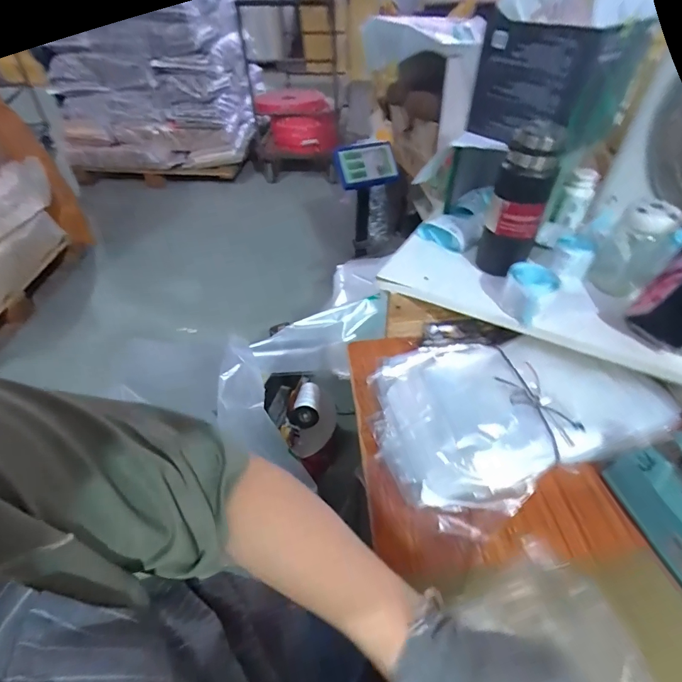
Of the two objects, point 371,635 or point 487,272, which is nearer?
point 371,635

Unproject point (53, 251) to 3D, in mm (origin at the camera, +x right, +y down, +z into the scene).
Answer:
(-1071, -331, 1450)

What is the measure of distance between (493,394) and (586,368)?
0.17m

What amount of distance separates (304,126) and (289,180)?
36.9 cm

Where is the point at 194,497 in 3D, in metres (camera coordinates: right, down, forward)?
(-0.101, 0.108, 0.267)

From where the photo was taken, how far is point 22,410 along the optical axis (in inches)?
7.47

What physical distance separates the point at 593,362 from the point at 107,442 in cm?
62.6

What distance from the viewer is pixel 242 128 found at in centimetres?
228.3

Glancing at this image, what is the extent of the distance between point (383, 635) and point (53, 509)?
7.82 inches

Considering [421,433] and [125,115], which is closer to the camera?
[421,433]

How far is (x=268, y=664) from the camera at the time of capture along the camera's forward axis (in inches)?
15.51

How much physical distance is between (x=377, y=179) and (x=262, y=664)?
55.63 inches

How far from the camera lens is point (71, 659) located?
17.6cm

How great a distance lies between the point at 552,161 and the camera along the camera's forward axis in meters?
0.52

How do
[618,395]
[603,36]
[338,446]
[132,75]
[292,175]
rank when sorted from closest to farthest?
[603,36] → [618,395] → [338,446] → [132,75] → [292,175]

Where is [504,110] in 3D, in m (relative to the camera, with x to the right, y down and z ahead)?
(0.248, -0.350, 0.591)

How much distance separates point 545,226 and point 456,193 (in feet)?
0.56

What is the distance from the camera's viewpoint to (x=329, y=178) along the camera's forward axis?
2219 millimetres

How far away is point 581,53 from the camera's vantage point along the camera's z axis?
1.620 ft

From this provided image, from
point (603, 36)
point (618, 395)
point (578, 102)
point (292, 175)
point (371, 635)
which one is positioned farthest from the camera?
point (292, 175)

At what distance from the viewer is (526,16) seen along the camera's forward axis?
0.52m

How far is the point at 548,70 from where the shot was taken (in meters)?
0.53

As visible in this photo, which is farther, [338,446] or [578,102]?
[338,446]
